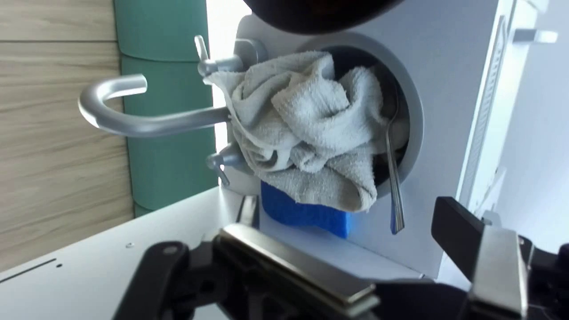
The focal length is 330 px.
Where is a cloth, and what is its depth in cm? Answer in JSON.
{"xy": [309, 122], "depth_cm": 26.8}
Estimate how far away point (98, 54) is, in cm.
130.8
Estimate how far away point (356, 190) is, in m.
0.298
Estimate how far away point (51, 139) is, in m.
1.302
